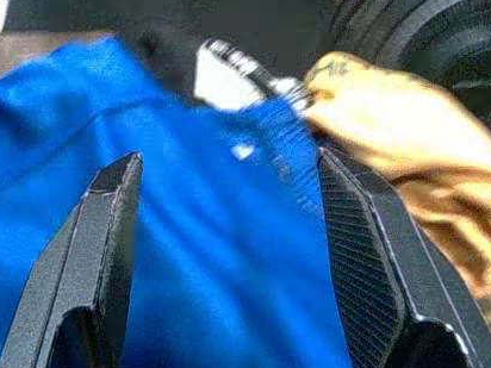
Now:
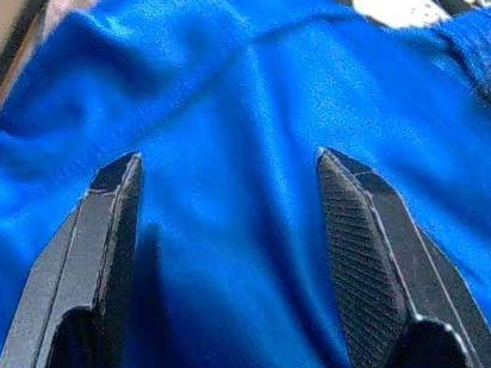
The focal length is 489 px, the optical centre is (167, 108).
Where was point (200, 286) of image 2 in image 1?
hidden
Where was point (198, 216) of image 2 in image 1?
hidden
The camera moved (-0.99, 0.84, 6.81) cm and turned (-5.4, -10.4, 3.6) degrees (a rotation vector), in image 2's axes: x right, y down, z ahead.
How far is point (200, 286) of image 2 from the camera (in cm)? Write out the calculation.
Match in image 1: hidden, so can't triangulate
Estimated depth ≈ 12.4 cm
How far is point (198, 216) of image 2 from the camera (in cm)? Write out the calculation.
Match in image 1: hidden, so can't triangulate
Estimated depth ≈ 13.3 cm
